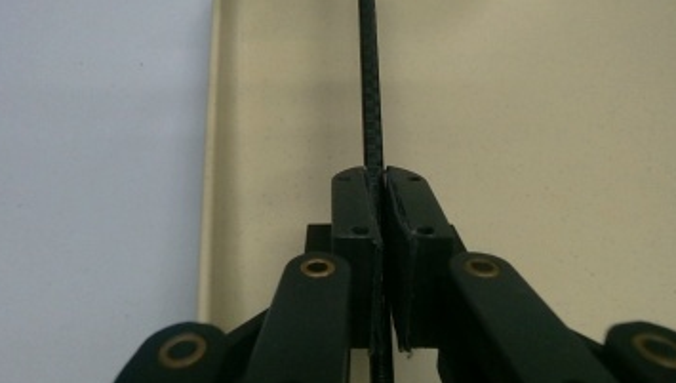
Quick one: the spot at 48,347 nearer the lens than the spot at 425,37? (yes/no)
Yes

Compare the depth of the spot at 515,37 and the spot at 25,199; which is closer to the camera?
The spot at 25,199

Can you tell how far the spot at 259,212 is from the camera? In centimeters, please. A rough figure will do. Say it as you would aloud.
Twelve centimetres

